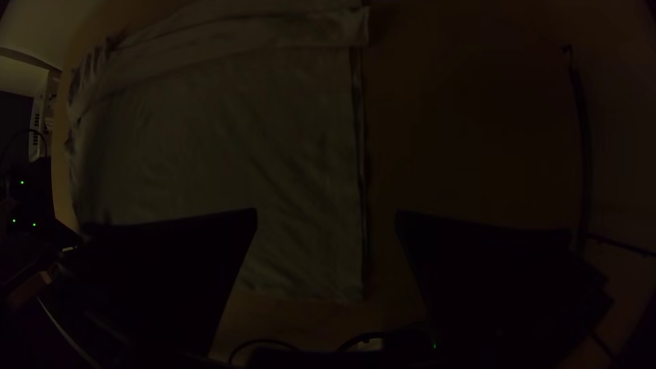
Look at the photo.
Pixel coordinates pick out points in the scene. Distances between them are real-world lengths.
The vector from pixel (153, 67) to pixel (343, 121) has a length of 262 millimeters.
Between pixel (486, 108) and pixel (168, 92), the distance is 358 millimeters.
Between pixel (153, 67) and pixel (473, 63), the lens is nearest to pixel (473, 63).
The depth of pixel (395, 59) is 203 millimeters.
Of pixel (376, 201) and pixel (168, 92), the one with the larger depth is pixel (168, 92).
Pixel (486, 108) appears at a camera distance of 189 millimeters.
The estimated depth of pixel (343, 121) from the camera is 208 millimeters.
